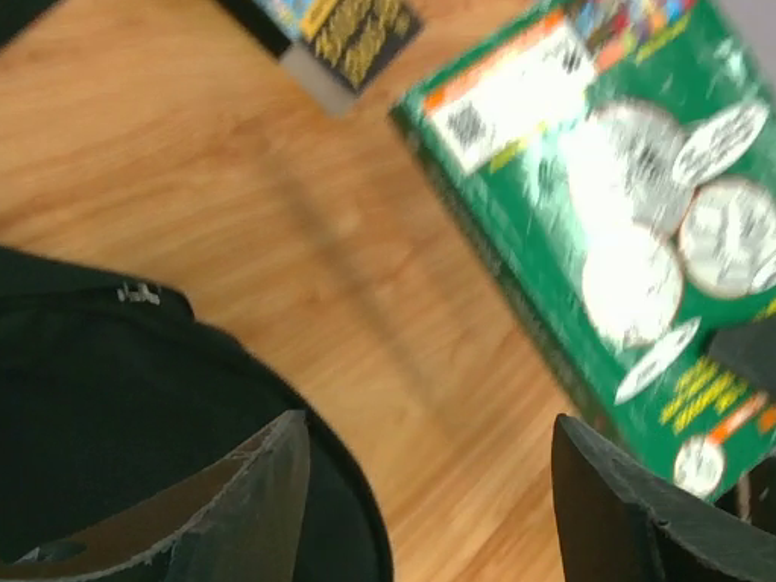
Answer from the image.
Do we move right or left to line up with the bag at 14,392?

left

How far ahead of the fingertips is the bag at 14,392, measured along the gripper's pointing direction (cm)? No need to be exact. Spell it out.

six centimetres

